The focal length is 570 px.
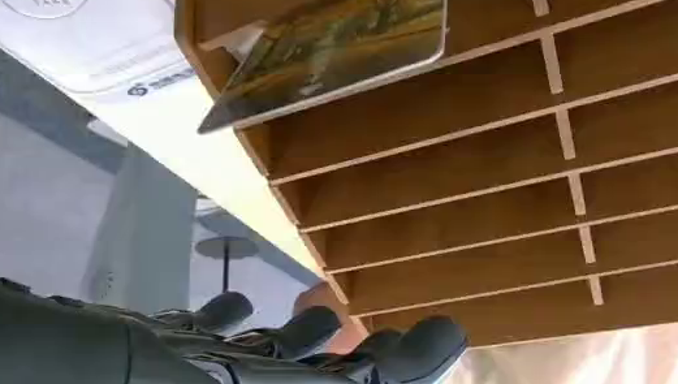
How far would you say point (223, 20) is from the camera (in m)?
0.173

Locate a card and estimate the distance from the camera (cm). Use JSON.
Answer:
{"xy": [333, 43], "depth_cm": 13.4}

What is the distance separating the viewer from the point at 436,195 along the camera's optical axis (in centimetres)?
20.1

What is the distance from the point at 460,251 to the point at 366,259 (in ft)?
0.134

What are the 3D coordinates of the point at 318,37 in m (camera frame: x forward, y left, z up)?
(0.143, 0.005, 0.039)

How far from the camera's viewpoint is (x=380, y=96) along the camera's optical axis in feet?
0.655

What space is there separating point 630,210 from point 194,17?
0.159 m

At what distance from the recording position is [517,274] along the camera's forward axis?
228mm

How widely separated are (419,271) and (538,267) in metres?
0.047

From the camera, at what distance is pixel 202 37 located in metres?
0.174

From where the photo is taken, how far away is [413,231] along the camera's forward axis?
226 millimetres

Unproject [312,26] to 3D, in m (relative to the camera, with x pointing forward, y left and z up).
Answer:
(0.150, 0.007, 0.044)

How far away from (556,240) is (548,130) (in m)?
0.052

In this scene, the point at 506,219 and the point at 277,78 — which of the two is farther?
the point at 506,219

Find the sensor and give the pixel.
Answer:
(77, 11)

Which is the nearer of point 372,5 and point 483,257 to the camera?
point 372,5

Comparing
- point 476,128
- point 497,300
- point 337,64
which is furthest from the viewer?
point 497,300

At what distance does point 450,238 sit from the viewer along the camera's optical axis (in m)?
0.219

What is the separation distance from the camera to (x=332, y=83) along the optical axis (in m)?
0.115
